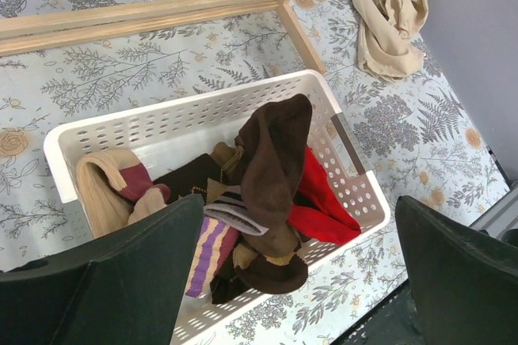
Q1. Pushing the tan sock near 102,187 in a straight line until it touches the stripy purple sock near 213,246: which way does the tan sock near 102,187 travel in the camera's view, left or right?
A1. right

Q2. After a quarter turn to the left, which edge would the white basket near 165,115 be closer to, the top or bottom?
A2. bottom

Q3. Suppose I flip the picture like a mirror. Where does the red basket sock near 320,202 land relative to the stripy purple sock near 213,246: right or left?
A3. left

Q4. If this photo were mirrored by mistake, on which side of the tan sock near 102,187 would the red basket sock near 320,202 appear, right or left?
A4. left

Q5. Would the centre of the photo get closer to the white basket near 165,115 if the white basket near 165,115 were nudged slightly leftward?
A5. no

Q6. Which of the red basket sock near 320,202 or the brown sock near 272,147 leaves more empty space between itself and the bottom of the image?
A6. the brown sock

